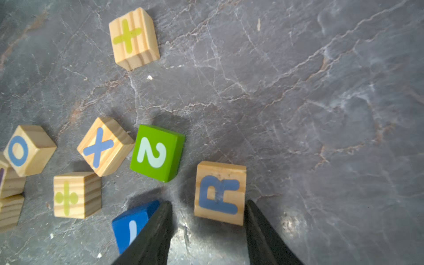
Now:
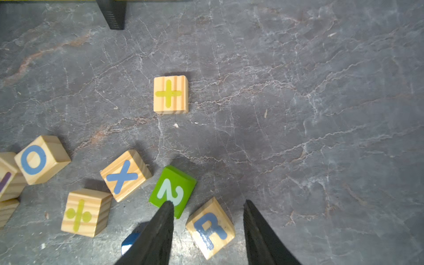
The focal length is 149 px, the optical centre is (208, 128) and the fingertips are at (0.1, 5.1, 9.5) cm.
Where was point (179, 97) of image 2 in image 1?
[139, 36]
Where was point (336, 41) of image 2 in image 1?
out of view
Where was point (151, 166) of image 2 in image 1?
[132, 132]
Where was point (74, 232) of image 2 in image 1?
[65, 216]
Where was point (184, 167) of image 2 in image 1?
[168, 124]
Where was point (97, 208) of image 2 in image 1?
[82, 187]
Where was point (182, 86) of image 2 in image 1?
[140, 21]
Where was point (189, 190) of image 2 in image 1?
[172, 145]
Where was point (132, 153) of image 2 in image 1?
[105, 120]
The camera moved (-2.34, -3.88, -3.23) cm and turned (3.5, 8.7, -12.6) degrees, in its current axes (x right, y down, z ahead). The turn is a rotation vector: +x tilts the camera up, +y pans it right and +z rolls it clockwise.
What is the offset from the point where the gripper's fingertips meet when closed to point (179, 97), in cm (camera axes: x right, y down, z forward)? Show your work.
In image 1: (139, 36)
Lens distortion: small
Corrected for the turn = (139, 36) rotated by (-3.5, -8.7, 12.6) degrees = (135, 26)
Parallax in y = 26 − 97 = -71 px
Pixels from centre = 26 − 128 = -102 px
Depth = (focal length × move down − pixels from centre × move ahead) / parallax = (149 × (-3.88) − (-102) × (-3.23)) / (-71) = (-578.12 − 329.46) / (-71) = -907.58 / (-71) = 12.8 cm
Right of the camera ≈ -2.5 cm
Down from the camera ≈ -2.5 cm
Offset = (right, down, depth) − fingertips = (-2.5, -2.5, 12.8) − (0.1, 5.1, 9.5) = (-2.6, -7.6, 3.3) cm
Between the fingers? no
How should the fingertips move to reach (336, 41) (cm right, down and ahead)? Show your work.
In image 1: out of view, so can't triangulate
Depth by eye ≈ 14.7 cm
Right of the camera ≈ 12.7 cm
Down from the camera ≈ -8.0 cm
Offset = (right, down, depth) − fingertips = (12.7, -8.0, 14.7) − (0.1, 5.1, 9.5) = (12.6, -13.1, 5.2) cm
Between the fingers? no
